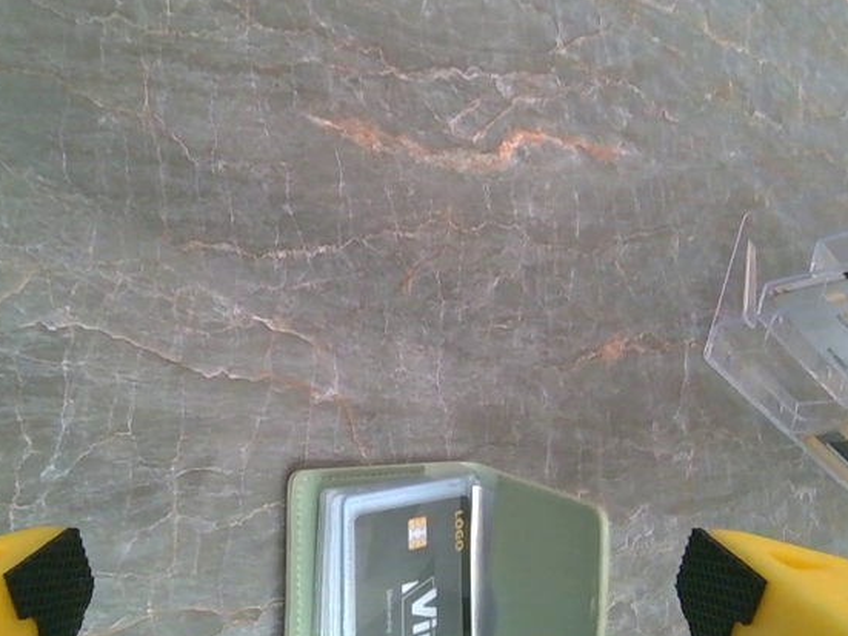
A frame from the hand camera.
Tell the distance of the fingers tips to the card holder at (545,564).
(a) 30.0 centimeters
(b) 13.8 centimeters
(b)

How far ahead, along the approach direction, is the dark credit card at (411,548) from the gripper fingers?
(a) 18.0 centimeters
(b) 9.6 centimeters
(b)

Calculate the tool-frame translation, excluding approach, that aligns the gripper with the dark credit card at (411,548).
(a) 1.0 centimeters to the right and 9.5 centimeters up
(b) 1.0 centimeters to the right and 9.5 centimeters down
(b)

